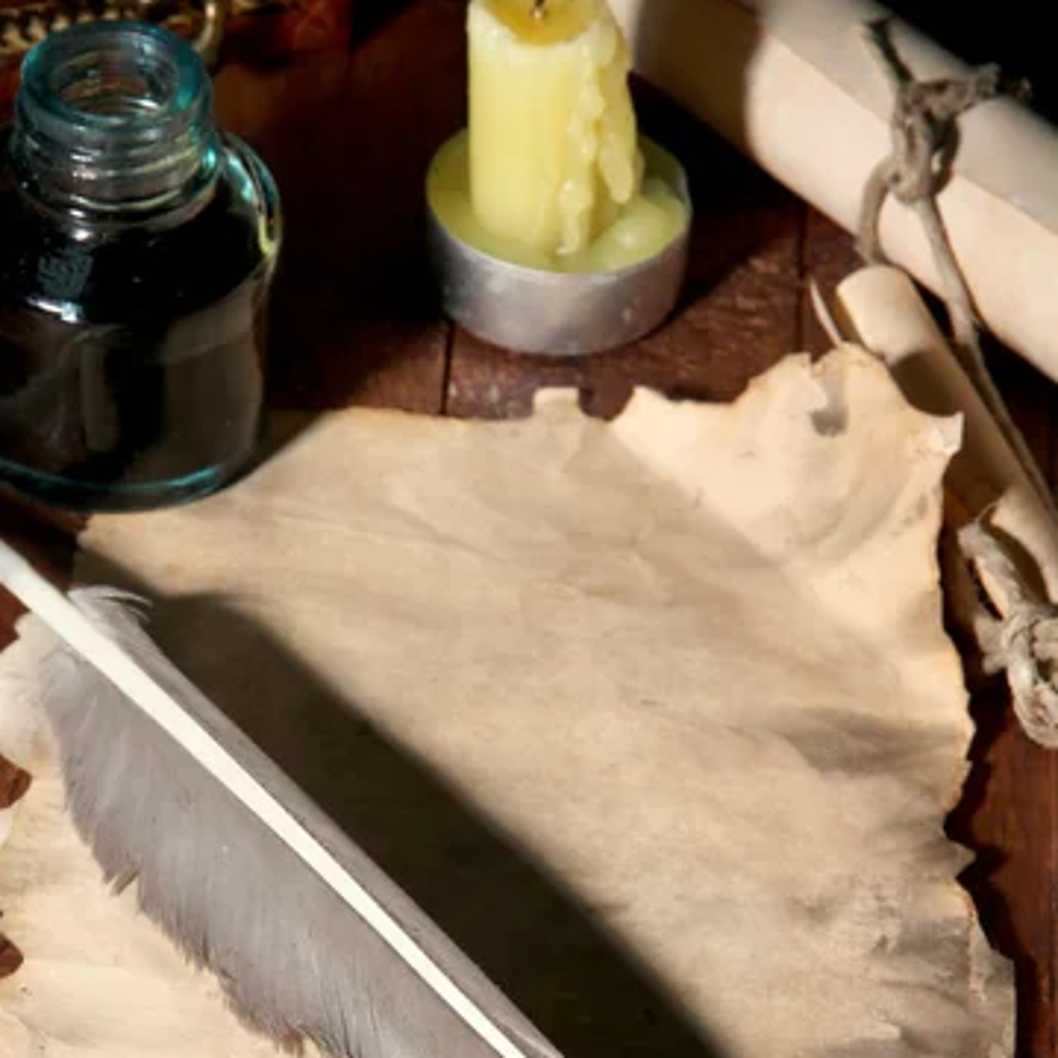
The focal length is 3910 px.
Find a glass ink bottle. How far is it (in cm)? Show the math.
Pixel: (110, 280)
Endpoints: (104, 504), (116, 22)
Apparent span = √((116 − 104)² + (504 − 22)²) = 482 px
True span ≈ 6.5 cm
Distance from the camera = focal length × true span / apparent span = 3910 × 6.5 / 482 = 52.7 cm
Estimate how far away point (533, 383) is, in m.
0.575
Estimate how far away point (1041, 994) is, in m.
0.507
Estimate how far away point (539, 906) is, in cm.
50.4
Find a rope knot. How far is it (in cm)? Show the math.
Pixel: (921, 133)
Endpoints: (871, 260), (941, 77)
Apparent span = √((941 − 871)² + (260 − 77)²) = 196 px
True span ≈ 2.8 cm
Distance from the camera = focal length × true span / apparent span = 3910 × 2.8 / 196 = 55.9 cm
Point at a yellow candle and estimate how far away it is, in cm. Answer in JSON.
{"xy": [548, 113], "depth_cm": 55.2}
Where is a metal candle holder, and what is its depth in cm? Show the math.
Pixel: (556, 295)
Endpoints: (442, 295), (680, 289)
Apparent span = √((680 − 442)² + (295 − 289)²) = 238 px
True span ≈ 3.5 cm
Distance from the camera = focal length × true span / apparent span = 3910 × 3.5 / 238 = 57.5 cm
